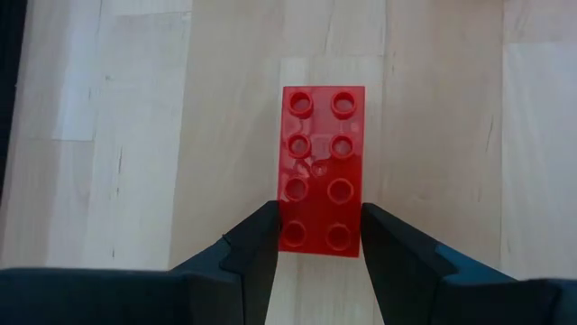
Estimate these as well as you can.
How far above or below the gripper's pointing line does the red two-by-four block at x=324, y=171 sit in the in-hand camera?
up 18 mm
